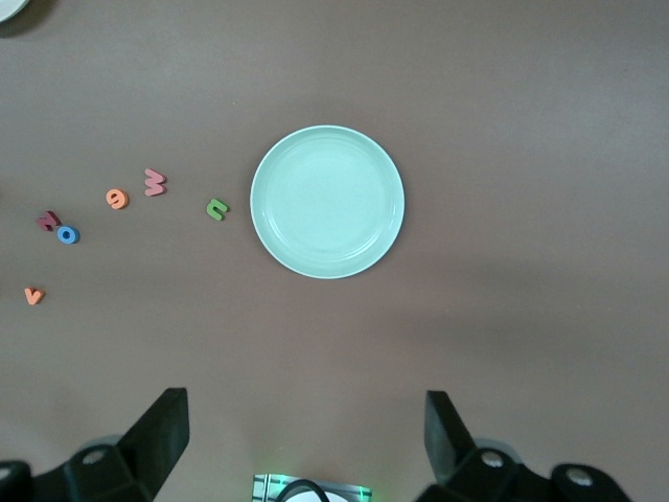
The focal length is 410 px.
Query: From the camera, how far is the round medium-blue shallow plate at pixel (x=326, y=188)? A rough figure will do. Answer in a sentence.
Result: The depth at the round medium-blue shallow plate at pixel (x=326, y=188) is 54 cm.
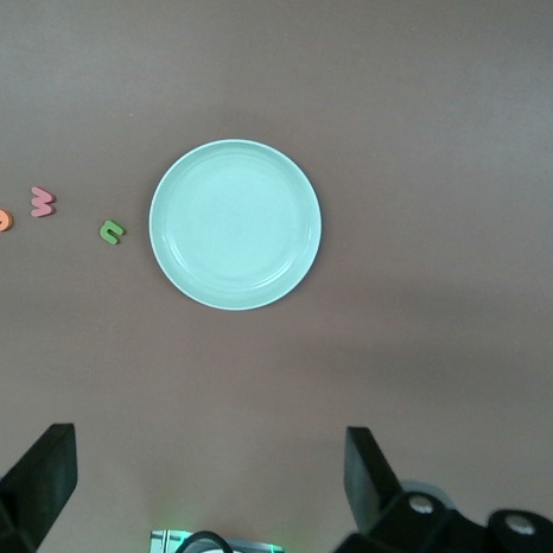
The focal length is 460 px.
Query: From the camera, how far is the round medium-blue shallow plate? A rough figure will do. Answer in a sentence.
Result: The depth at the round medium-blue shallow plate is 55 cm.
